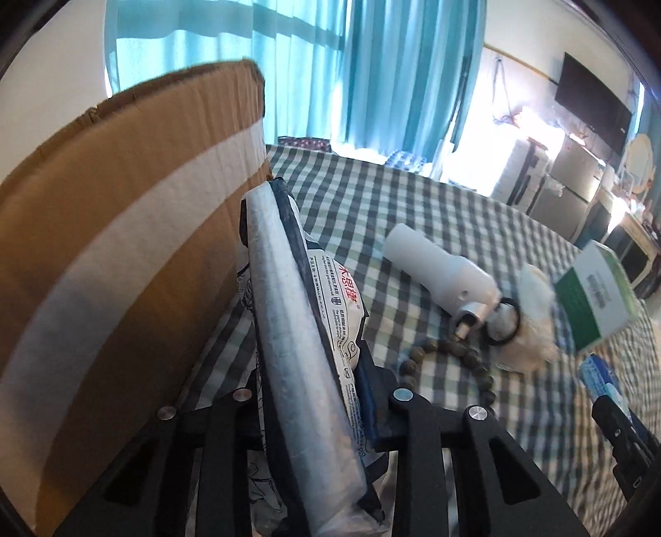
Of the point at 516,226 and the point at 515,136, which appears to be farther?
the point at 515,136

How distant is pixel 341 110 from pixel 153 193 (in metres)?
1.91

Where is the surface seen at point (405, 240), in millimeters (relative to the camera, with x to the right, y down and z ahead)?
(63, -32, 182)

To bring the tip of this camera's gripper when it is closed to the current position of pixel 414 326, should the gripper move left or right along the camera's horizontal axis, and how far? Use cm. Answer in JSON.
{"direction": "right", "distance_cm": 6.7}

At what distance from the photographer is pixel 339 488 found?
0.151 ft

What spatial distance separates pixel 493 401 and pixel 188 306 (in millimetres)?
194

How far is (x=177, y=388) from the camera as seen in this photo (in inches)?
4.69

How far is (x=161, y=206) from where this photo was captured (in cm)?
7.7

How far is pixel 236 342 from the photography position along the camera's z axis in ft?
0.50

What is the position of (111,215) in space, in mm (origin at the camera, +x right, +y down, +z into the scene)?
(-64, -21, 56)

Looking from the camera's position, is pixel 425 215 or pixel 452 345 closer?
pixel 452 345

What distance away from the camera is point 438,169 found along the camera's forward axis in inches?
59.01

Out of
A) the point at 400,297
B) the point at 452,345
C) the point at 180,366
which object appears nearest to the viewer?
the point at 180,366

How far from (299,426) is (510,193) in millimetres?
1582

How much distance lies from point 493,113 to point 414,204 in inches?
65.29

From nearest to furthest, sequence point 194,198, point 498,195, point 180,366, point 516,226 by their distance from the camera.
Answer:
point 194,198
point 180,366
point 516,226
point 498,195

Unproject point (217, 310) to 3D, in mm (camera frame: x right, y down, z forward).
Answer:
(-62, 17, 143)

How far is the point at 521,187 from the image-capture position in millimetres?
1016

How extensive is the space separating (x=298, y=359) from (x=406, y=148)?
6.346ft

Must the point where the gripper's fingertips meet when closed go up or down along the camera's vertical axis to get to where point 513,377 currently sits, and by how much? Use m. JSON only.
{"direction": "down", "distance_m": 0.035}

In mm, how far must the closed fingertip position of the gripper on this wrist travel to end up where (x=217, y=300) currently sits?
64

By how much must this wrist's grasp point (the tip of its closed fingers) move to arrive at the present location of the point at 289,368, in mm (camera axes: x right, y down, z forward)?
(-8, -13, -69)

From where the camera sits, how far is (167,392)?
0.11 m

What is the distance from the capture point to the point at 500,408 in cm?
12.8

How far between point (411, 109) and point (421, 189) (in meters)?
1.65

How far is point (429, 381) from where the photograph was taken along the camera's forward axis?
0.483 feet

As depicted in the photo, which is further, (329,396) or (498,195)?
(498,195)
